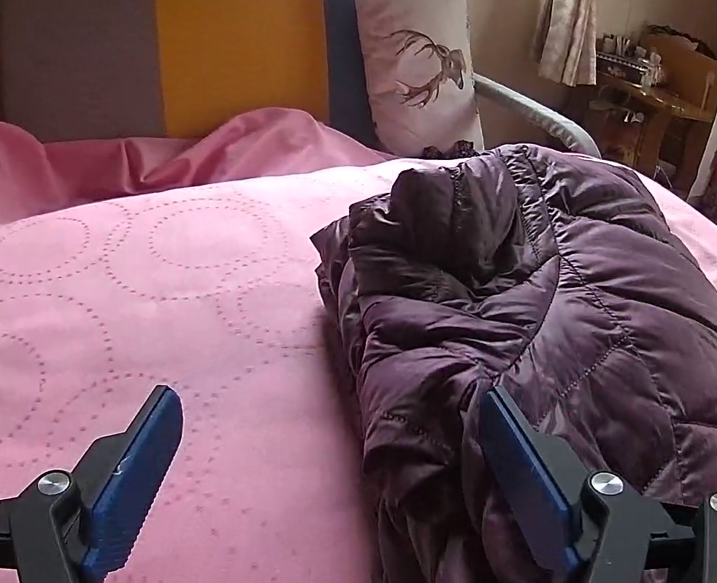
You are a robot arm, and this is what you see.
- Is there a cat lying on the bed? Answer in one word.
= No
- Any idea how far the deer-print pillow at (418, 51) is from the wooden desk at (666, 95) in centimetres? Leave out the unit.
= 122
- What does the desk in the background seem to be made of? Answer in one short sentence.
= The desk seems to be made of wood.
- Estimate how far from the lens the wooden desk at (666, 95) is. Measure in centimetres. Leave out the unit.
= 133
- What is the distance between the camera and point (530, 69) in centimetres? Leave out the unit.
= 141
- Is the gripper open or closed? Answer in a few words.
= The gripper is open.
